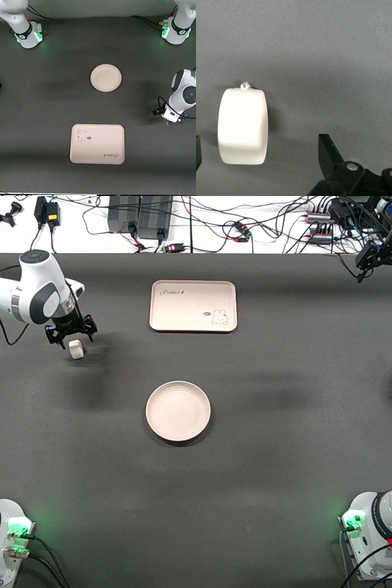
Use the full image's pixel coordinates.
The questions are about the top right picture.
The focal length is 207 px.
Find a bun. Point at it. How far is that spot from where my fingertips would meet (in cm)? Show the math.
Where the fingertips would meet: at (260, 148), depth ≈ 16.4 cm
Bun: at (243, 126), depth ≈ 15.1 cm
Ahead = object depth - fingertip depth = 15.1 - 16.4 = -1.3 cm
Right of the fingertips ≈ -1.2 cm
Down from the fingertips ≈ -2.2 cm
Straight-line distance = √(ahead² + right² + down²) = √((-1.3)² + (-1.2)² + (-2.2)²) = 2.8 cm
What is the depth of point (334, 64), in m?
0.178
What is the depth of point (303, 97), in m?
0.186
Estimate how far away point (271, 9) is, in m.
0.169
